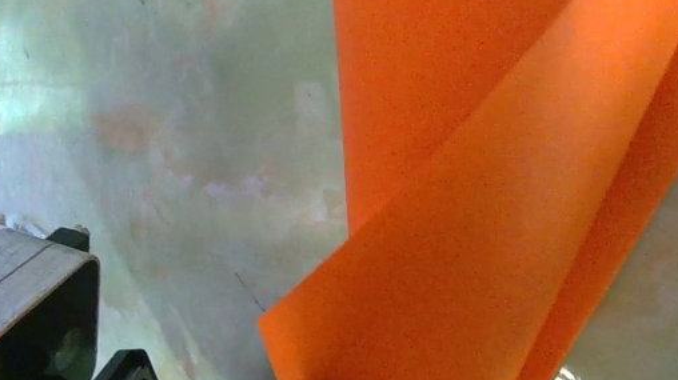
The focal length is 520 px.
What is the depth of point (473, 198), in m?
0.083
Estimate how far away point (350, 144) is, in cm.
12.3
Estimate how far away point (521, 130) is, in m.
0.078
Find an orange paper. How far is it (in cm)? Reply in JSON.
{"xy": [534, 46], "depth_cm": 7.6}
